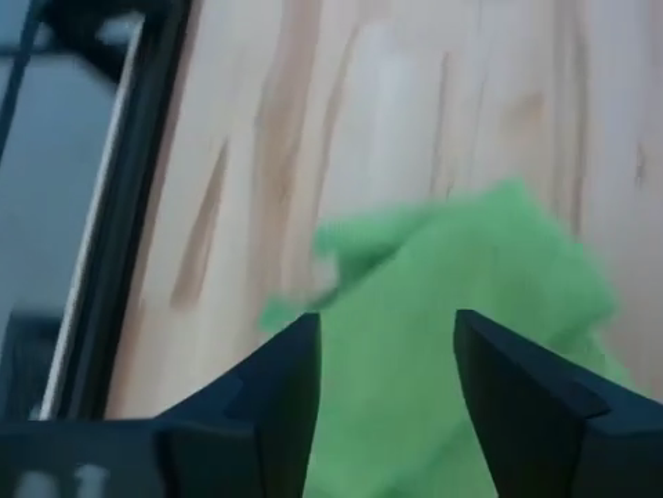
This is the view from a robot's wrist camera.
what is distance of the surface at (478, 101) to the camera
23.6 centimeters

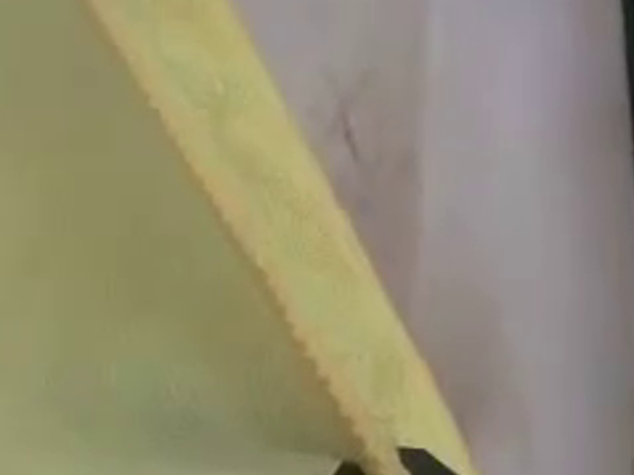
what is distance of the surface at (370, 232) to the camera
28.6 centimeters

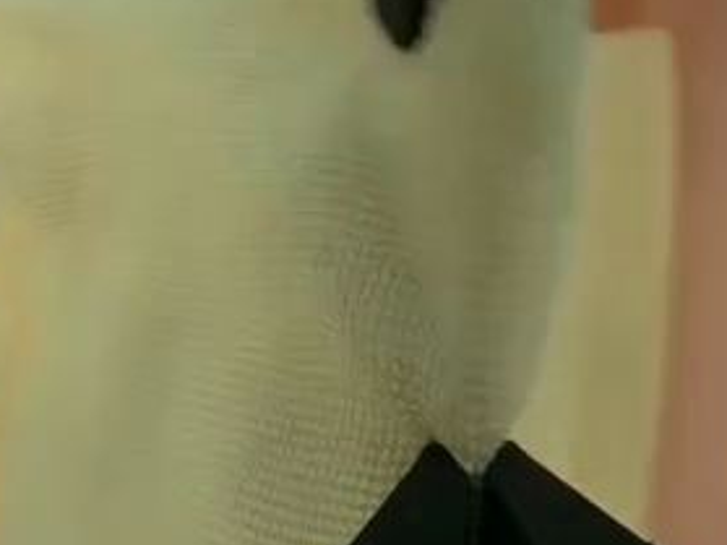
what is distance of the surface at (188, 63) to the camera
14.6 centimeters

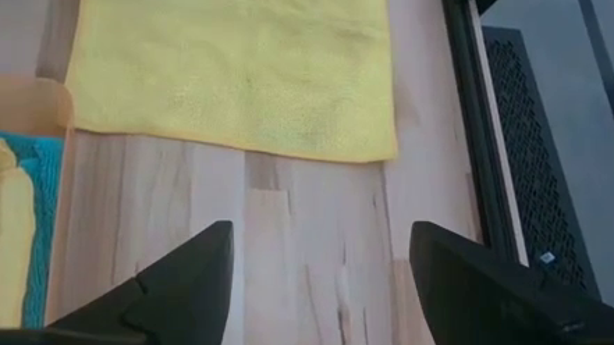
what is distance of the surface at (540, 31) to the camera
186.6 centimeters

